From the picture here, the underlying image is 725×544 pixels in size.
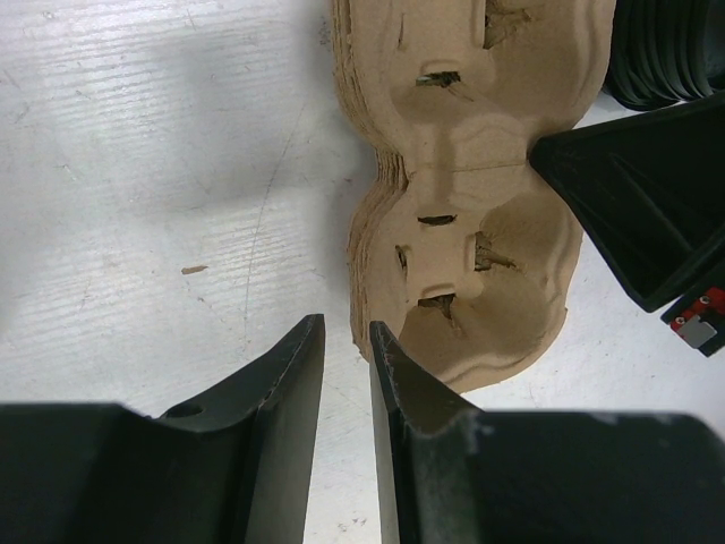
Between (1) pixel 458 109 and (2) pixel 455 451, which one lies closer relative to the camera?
(2) pixel 455 451

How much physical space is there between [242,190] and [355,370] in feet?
0.43

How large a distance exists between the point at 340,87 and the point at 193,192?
9.5 cm

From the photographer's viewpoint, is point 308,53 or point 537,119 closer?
point 537,119

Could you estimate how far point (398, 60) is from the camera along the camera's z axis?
18.6 centimetres

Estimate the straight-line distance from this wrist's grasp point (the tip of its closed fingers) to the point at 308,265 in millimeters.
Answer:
99

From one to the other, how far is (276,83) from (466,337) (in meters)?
0.15

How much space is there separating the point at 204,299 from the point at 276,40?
0.13 metres

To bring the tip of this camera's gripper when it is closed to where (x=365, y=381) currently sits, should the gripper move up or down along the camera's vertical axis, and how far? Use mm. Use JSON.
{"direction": "down", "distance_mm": 49}

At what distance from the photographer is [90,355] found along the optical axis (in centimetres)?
22.2

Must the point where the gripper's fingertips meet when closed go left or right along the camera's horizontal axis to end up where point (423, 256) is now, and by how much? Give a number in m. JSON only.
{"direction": "right", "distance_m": 0.037}

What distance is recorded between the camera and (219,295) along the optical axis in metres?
0.23

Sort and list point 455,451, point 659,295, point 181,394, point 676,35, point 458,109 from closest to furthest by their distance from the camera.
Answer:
point 455,451 < point 659,295 < point 458,109 < point 676,35 < point 181,394

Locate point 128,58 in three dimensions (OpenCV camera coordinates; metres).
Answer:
(-0.095, -0.090, 0.181)

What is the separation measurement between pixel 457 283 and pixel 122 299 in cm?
16.9

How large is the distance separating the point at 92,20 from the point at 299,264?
0.14m

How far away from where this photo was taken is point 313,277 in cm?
24.6

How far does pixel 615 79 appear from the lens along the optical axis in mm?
228

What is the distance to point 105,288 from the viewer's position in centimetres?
21.2

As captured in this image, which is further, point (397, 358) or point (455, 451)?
point (397, 358)

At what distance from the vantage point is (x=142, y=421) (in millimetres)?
37

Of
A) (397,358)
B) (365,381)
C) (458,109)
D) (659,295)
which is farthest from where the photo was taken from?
(365,381)

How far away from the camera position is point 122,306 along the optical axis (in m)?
0.22

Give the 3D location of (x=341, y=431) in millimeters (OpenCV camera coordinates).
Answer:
(-12, 102, 295)

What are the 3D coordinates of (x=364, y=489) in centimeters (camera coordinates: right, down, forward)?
(0.3, 15.5, 32.4)

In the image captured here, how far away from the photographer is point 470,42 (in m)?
0.19

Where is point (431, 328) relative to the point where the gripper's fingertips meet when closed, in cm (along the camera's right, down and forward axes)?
(4.1, 0.9, 7.7)
